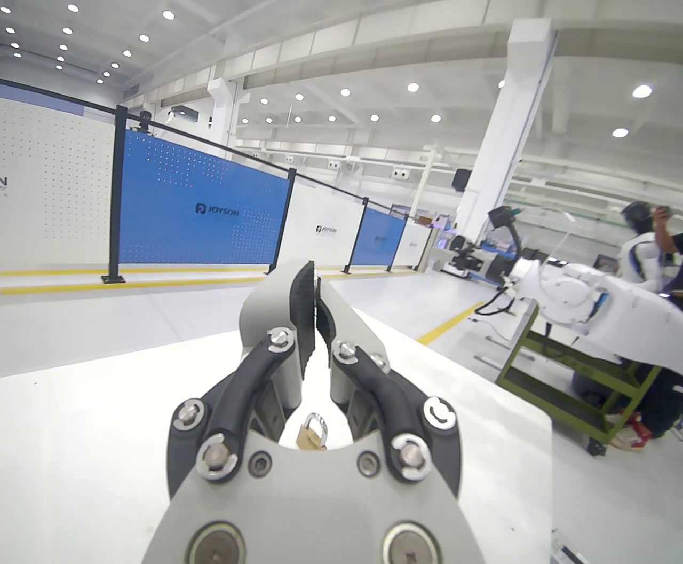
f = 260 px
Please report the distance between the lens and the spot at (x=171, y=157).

~70.8 in

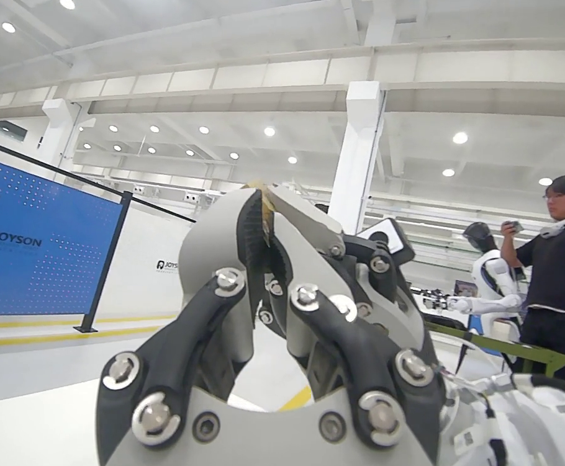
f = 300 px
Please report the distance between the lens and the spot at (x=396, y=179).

~364.0 in

